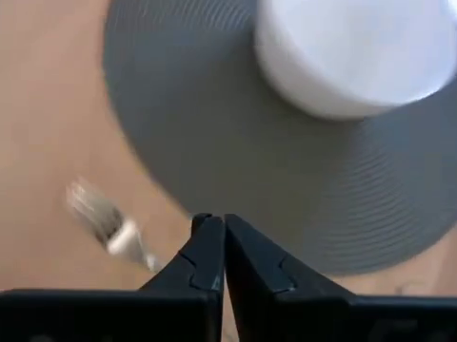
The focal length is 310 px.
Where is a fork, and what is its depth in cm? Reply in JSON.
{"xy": [105, 226], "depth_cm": 21.9}
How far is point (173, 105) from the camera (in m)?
0.249
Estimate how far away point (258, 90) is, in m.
0.264
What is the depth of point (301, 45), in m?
0.216
